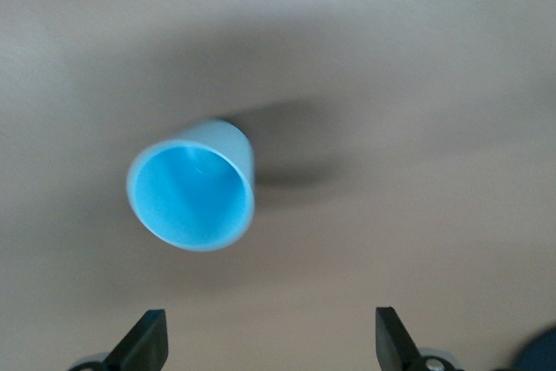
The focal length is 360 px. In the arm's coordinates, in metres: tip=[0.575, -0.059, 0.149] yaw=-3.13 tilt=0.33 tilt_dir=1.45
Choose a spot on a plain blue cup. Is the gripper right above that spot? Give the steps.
Plain blue cup: pixel (190, 184)
Going straight down, the gripper lands at: (289, 174)
Error right in the image ~ -0.079 m
Error up in the image ~ 0.001 m
Image right, in the arm's axes = (cos(yaw), sin(yaw)) = (cos(-3.13), sin(-3.13)) = (-1.000, -0.012)
Image up, in the arm's axes = (-sin(yaw), cos(yaw)) = (0.012, -1.000)
Move = error right * image right + error up * image up = -0.079 * (-1.000, -0.012) + 0.001 * (0.012, -1.000) = (0.079, 0.000) m
Goal = tip + move = (0.575, -0.059) + (0.079, 0.000) = (0.654, -0.059) m
Distance to move = sqrt(0.079**2 + 0.000**2) = 0.079 m
Lined up (within 0.02 m)? 0.079 >= 0.02, so no
